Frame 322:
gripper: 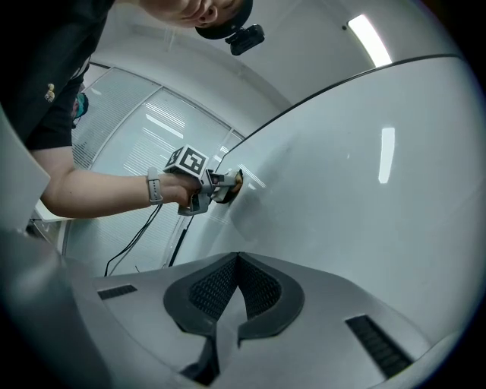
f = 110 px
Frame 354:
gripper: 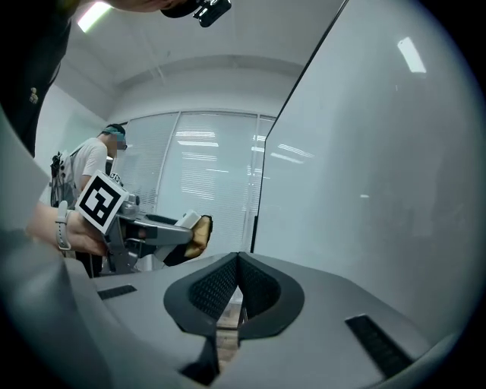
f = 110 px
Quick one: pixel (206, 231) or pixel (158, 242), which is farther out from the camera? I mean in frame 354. Pixel (206, 231) is farther.
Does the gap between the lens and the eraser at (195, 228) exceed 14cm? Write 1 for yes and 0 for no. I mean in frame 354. 1
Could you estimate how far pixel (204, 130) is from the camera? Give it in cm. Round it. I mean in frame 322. I'd estimate 104cm.
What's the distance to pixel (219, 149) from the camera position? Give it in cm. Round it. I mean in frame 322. Estimated at 112cm.
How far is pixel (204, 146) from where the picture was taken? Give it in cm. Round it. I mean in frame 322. That's 105cm.
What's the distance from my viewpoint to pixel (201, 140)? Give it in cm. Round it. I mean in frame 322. Roughly 103cm from the viewpoint.
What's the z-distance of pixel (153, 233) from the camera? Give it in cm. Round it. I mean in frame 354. Close to 14cm.
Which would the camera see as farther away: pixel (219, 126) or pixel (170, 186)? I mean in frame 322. I'd go with pixel (219, 126).
